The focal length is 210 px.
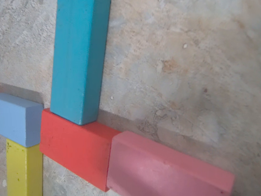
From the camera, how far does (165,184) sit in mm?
99

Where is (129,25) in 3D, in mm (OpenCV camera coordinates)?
(0, -38, 116)

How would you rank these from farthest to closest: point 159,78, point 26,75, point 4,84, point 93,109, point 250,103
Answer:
point 4,84
point 26,75
point 93,109
point 159,78
point 250,103

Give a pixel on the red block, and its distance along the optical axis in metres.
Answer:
(77, 148), 0.129 metres

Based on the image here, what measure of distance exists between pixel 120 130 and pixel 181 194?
50 mm

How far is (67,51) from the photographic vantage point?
0.408ft

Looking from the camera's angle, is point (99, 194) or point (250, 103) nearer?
point (250, 103)

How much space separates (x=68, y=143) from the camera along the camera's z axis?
13.3cm

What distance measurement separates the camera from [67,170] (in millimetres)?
162

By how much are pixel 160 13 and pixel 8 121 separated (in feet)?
0.460

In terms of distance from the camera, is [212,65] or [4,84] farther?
[4,84]

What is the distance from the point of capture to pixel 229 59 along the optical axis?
0.089 m

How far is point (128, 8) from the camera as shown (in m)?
0.114

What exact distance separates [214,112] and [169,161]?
1.17 inches

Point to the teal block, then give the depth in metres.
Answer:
[81, 34], 0.116 metres

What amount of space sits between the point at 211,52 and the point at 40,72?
0.130 metres

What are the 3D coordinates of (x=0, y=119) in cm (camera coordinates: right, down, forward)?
(-10.5, 1.6, 17.8)

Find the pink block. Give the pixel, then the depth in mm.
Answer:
[167,189], 98 mm

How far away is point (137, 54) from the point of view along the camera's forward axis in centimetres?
11.5

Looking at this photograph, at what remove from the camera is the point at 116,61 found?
0.406 feet
